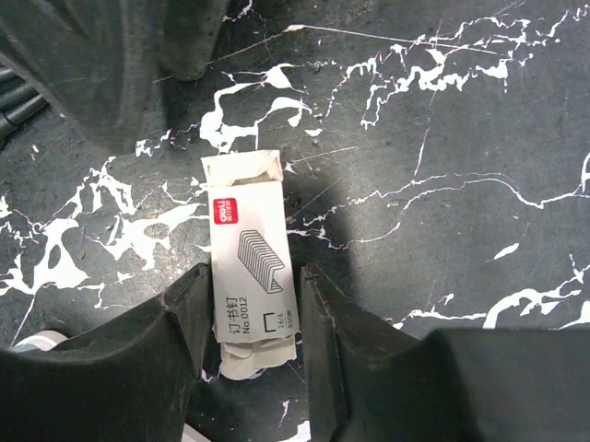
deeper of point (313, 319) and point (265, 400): point (265, 400)
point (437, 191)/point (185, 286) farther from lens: point (437, 191)
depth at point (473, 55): 6.0 in
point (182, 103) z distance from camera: 5.9 in
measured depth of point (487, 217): 6.1 in
